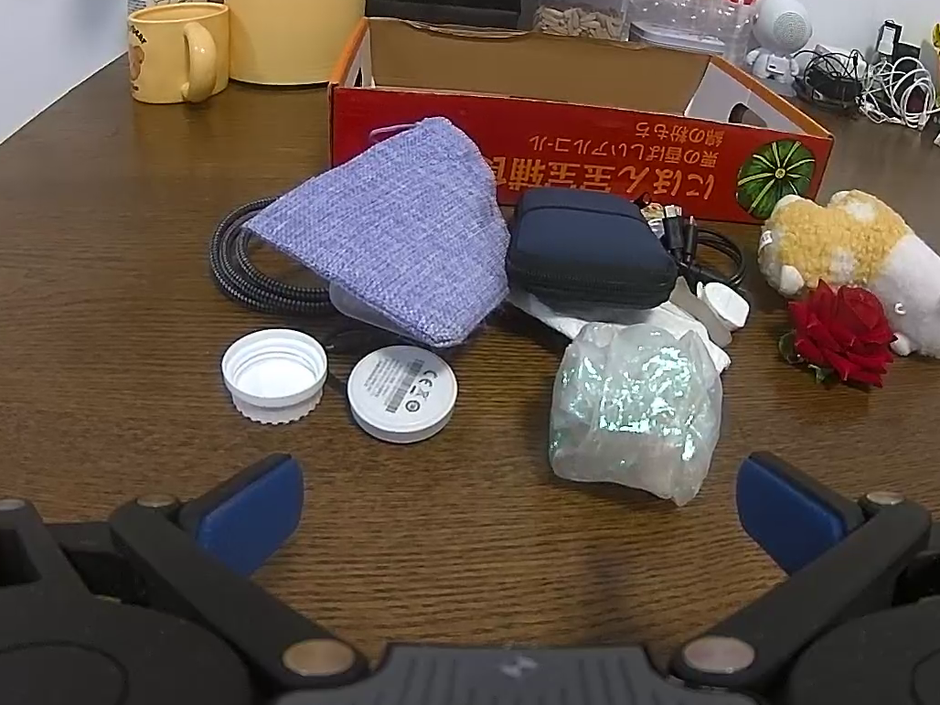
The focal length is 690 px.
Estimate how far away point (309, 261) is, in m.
0.242
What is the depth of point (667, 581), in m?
0.207
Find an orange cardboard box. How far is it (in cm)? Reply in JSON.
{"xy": [640, 122], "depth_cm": 40.0}
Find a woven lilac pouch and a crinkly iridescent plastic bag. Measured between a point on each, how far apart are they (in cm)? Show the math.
Woven lilac pouch: at (400, 226), depth ~ 27.2 cm
Crinkly iridescent plastic bag: at (640, 399), depth ~ 21.2 cm
Gap across the image ~ 10.5 cm
Depth gap = 27.2 - 21.2 = 6.0 cm
Straight-line distance = sqrt(gap across the image**2 + depth gap**2) = sqrt(10.5**2 + 6.0**2) = 12.1 cm
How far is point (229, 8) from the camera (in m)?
0.549
